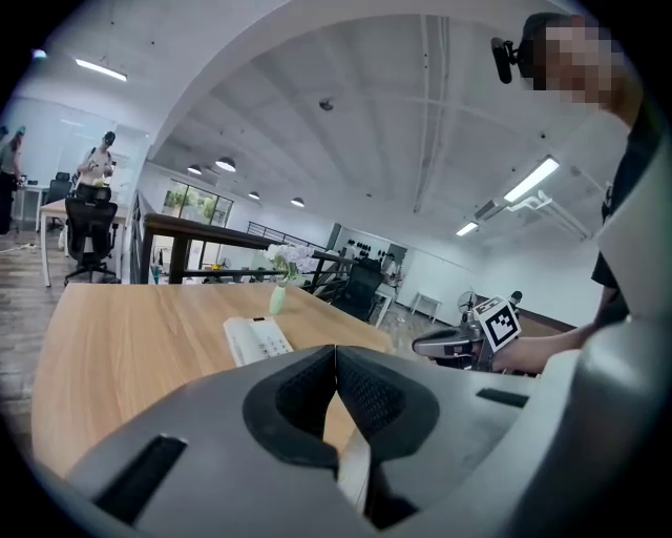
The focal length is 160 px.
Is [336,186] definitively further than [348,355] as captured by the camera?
Yes

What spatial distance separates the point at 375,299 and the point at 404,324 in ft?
6.064

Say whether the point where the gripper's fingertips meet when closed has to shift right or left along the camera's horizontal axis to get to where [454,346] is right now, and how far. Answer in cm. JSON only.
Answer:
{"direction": "right", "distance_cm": 21.3}

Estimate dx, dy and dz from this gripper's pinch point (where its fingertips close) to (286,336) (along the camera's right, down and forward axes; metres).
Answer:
(-0.181, 0.190, 0.425)

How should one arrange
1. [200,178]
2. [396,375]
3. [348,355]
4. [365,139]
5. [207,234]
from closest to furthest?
[396,375], [348,355], [207,234], [365,139], [200,178]

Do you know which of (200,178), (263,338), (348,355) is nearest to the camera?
(348,355)

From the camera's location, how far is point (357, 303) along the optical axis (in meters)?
2.330

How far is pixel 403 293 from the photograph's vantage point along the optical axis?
16.956 feet

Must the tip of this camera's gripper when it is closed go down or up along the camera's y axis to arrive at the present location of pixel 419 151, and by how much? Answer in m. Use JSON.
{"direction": "up", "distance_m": 2.398}

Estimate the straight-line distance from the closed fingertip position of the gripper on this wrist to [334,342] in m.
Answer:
0.566

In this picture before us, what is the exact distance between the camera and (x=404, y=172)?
338.9 centimetres

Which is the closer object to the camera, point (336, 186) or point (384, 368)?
point (384, 368)

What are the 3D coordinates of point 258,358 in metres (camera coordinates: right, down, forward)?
(-0.172, 0.205, 0.315)

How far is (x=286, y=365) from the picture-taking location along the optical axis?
76mm

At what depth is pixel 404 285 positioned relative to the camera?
5.193m

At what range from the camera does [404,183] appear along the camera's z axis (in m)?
3.807

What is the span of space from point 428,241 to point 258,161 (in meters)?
6.460

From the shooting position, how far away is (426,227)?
5.073 m

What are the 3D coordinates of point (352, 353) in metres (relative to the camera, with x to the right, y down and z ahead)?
(0.012, 0.055, 0.096)

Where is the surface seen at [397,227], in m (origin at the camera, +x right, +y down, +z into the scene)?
(2.249, -1.487, 5.334)

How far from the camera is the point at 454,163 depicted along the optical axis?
225.0 cm

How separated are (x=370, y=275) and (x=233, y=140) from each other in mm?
5123

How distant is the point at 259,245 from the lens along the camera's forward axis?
936mm

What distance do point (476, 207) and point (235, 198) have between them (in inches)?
334.33

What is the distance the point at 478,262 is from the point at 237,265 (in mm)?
8560

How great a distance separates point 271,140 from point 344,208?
3360 mm

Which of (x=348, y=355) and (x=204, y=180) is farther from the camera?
(x=204, y=180)
